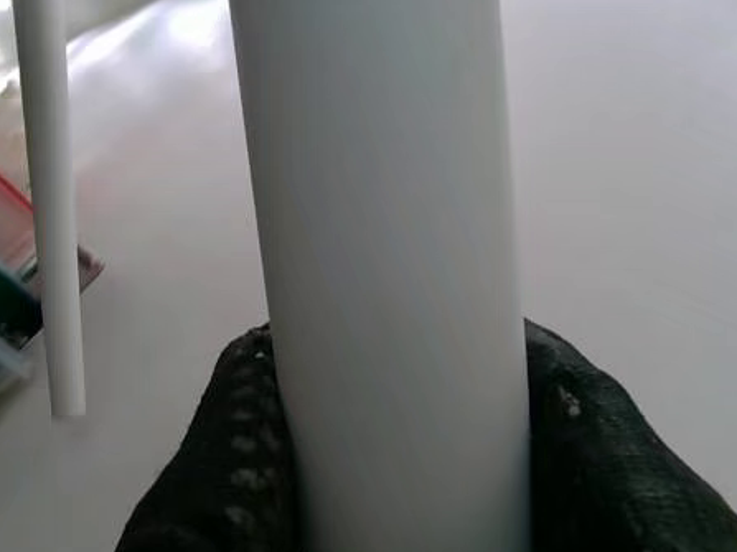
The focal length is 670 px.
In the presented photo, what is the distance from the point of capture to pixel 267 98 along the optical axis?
67mm

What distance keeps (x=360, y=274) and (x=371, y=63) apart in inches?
0.78

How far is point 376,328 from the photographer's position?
65 millimetres

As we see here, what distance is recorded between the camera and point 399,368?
2.58 inches

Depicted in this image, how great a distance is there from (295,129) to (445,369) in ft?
0.091

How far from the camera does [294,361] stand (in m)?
0.070

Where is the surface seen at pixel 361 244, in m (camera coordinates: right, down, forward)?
(-0.001, -0.003, 0.065)

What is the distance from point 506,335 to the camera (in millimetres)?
69

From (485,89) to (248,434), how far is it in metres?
0.041

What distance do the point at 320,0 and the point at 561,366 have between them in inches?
1.73

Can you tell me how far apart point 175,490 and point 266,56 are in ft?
0.139

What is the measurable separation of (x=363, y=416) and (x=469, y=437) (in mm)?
11

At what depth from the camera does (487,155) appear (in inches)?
2.63

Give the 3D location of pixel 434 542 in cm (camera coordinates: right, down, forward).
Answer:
(0.7, 2.7, 6.7)

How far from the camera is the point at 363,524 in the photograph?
68mm

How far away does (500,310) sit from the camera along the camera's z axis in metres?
0.068

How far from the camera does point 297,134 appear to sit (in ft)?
0.216

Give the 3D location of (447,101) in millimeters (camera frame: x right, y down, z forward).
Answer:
(7, -16, 65)
